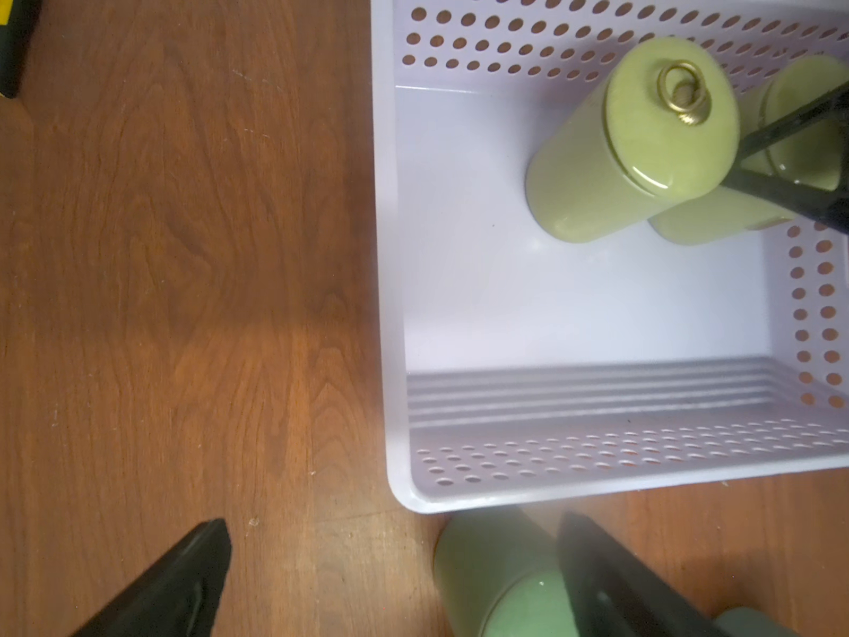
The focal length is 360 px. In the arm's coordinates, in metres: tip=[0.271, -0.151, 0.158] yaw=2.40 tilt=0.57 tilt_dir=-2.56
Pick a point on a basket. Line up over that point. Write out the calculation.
Basket: at (625, 361)
Spot straight below the gripper: (364, 424)
Error right in the image ≈ 0.195 m
Error up in the image ≈ 0.039 m
Image right, in the arm's axes = (cos(yaw), sin(yaw)) = (cos(2.40), sin(2.40)) = (-0.737, 0.675)
Image up, in the arm's axes = (-sin(yaw), cos(yaw)) = (-0.675, -0.737)
Move = error right · image right + error up · image up = 0.195 · (-0.737, 0.675) + 0.039 · (-0.675, -0.737) = (-0.170, 0.103) m
New position = tip + move = (0.271, -0.151) + (-0.170, 0.103) = (0.101, -0.048) m
Length of the move = √((-0.170)² + 0.103²) = 0.199 m
Lined up already (within 0.02 m)? 0.199 ≥ 0.02, so no
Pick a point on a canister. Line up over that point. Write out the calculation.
Canister: at (643, 149)
Spot straight below the gripper: (364, 424)
Error right in the image ≈ 0.134 m
Error up in the image ≈ 0.141 m
Image right, in the arm's axes = (cos(yaw), sin(yaw)) = (cos(2.40), sin(2.40)) = (-0.737, 0.675)
Image up, in the arm's axes = (-sin(yaw), cos(yaw)) = (-0.675, -0.737)
Move = error right · image right + error up · image up = 0.134 · (-0.737, 0.675) + 0.141 · (-0.675, -0.737) = (-0.194, -0.013) m
New position = tip + move = (0.271, -0.151) + (-0.194, -0.013) = (0.077, -0.164) m
Length of the move = √((-0.194)² + (-0.013)²) = 0.194 m
Lined up already (within 0.02 m)? 0.194 ≥ 0.02, so no
